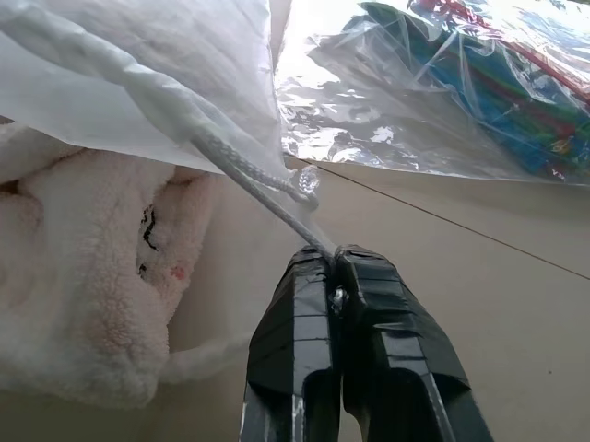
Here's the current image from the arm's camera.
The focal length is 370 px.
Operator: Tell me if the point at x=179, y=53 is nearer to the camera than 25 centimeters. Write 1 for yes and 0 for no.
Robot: 1
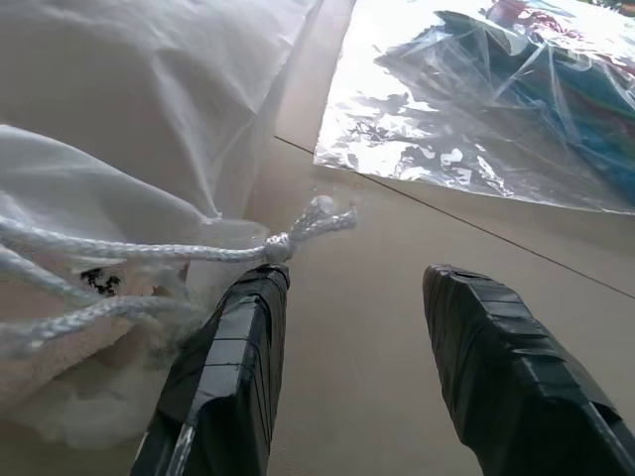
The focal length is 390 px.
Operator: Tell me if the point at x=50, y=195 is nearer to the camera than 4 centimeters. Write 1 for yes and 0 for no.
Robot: 0
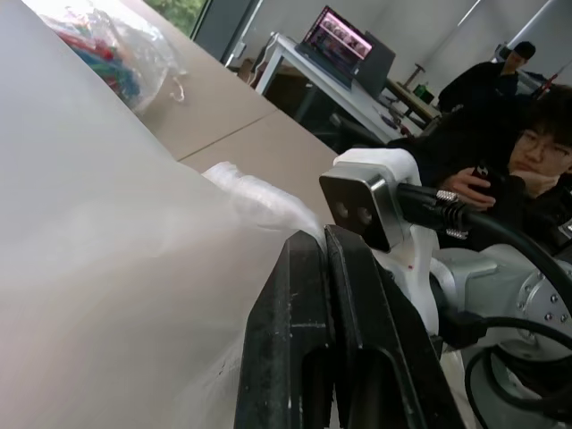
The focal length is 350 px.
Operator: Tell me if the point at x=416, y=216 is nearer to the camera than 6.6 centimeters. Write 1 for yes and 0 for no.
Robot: 0
